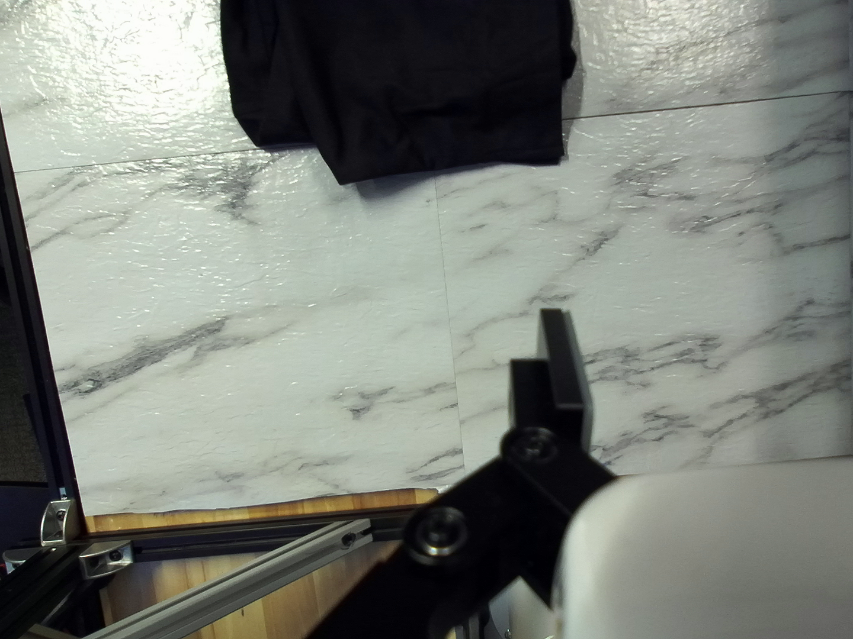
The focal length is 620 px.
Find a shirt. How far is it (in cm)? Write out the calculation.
Position in the image: (427, 82)
Edge pixels: (230, 92), (561, 92)
Apparent size = 561 - 230 = 331 px
Real size ≈ 23.6 cm
Depth = focal length * real size / apparent size = 620 * 23.6 / 331 = 44.2 cm
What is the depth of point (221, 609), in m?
0.413
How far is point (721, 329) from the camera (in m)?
0.478
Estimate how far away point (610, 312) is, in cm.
47.6
